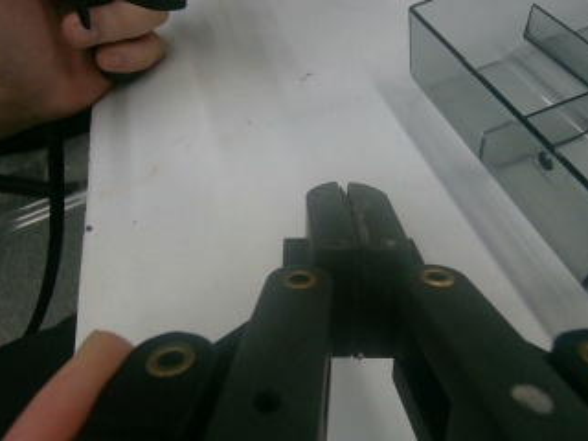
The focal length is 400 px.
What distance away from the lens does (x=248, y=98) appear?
8.87 inches

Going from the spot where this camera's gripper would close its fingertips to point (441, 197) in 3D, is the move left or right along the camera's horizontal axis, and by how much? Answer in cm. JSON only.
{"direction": "right", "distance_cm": 4.6}

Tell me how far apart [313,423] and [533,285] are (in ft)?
0.387

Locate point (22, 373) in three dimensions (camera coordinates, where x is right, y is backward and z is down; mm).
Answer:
(-177, -269, 101)

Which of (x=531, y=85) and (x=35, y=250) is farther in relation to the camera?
(x=35, y=250)

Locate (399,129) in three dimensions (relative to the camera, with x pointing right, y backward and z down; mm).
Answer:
(50, -186, -43)

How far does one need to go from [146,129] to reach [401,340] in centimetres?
20.2

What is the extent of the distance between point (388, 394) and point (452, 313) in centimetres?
7.5

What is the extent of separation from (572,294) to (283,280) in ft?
0.357

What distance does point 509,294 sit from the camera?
0.132 meters

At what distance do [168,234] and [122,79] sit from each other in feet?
0.457

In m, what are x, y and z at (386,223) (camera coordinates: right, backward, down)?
(0.021, -0.091, 0.001)

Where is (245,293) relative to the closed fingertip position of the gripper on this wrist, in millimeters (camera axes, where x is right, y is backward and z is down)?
(-33, -45, 22)

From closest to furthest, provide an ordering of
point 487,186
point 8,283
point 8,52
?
point 487,186, point 8,52, point 8,283

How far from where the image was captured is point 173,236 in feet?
0.599

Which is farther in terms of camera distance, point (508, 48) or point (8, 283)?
point (8, 283)

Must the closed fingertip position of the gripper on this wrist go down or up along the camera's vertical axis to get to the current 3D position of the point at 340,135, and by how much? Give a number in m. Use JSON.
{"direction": "up", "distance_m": 0.048}

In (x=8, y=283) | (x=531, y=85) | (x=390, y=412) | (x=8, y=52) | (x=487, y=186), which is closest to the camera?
(x=390, y=412)

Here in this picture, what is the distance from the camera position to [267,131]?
20.6cm

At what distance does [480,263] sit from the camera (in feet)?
0.463

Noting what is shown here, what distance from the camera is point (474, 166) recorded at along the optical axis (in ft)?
0.542

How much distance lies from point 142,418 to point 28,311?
49.21 inches

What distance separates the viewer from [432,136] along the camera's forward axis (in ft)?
0.588

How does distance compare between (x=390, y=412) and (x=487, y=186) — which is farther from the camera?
(x=487, y=186)

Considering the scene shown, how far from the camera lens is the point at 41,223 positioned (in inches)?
49.08

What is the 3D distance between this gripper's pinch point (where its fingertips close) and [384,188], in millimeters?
66

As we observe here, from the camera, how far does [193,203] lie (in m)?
0.191
